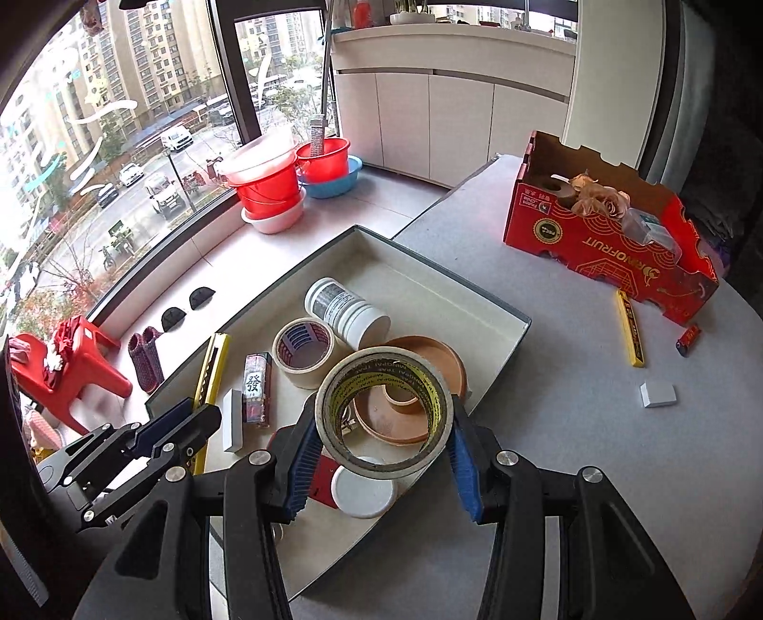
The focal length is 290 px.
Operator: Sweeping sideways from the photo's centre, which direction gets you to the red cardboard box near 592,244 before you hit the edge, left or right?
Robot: right
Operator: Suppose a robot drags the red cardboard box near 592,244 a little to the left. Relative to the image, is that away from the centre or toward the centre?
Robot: toward the centre
